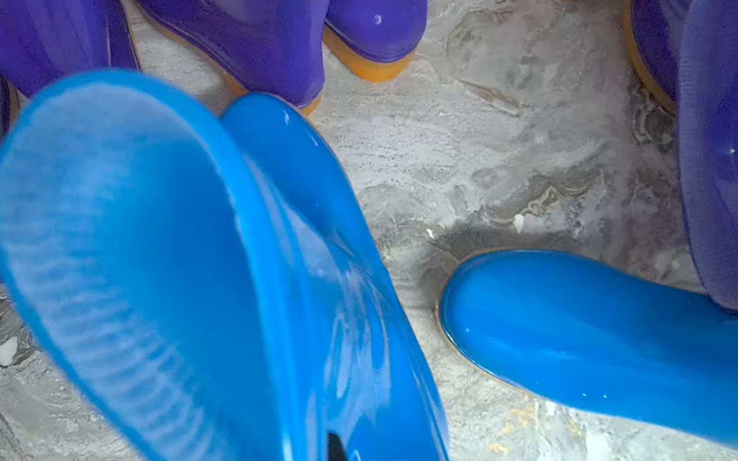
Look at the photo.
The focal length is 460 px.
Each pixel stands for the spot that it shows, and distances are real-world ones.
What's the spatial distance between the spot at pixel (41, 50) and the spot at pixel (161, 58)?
around 18.2 cm

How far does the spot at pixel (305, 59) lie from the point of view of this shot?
around 28.3 cm

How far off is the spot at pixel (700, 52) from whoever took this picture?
around 23.3 cm

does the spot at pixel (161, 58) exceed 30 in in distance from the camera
no

